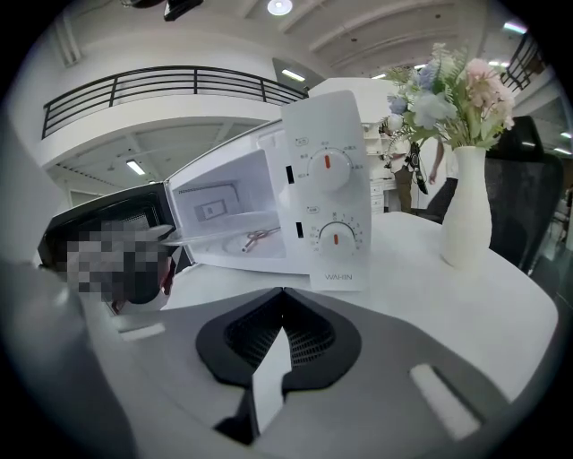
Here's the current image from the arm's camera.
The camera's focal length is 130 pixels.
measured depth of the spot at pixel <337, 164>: 10.1 centimetres
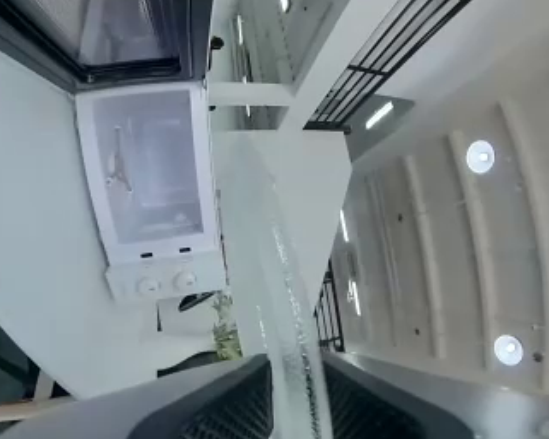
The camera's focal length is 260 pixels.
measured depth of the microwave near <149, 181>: 46.6 centimetres
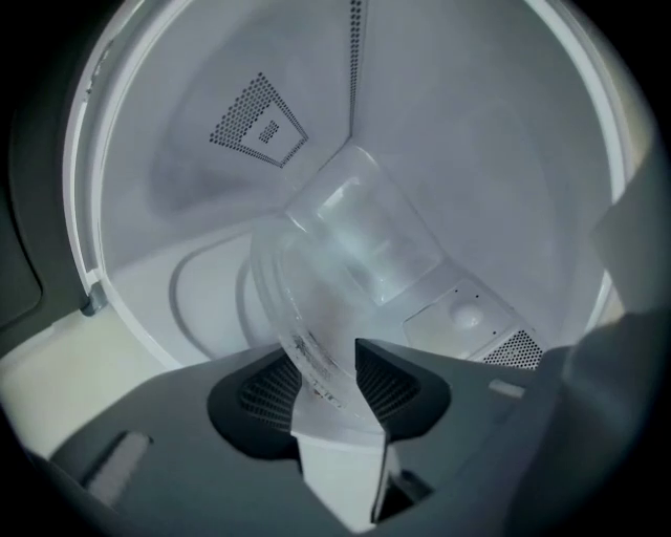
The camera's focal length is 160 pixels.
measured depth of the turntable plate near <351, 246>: 27.9 centimetres
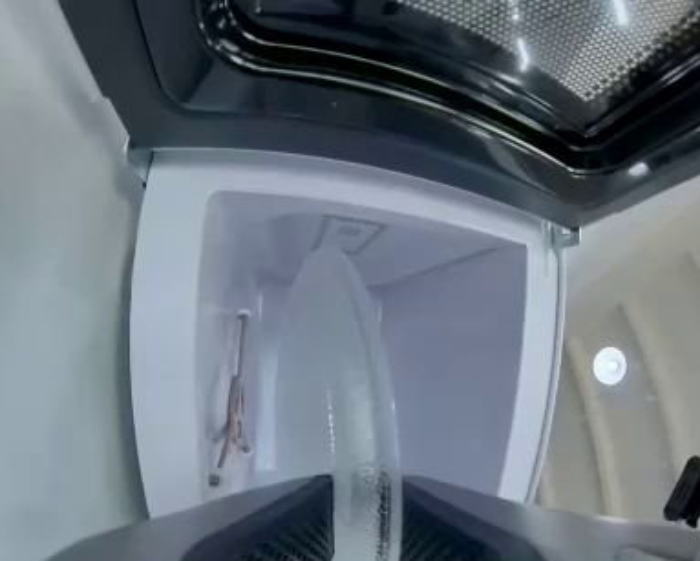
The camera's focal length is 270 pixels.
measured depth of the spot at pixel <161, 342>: 10.5 centimetres
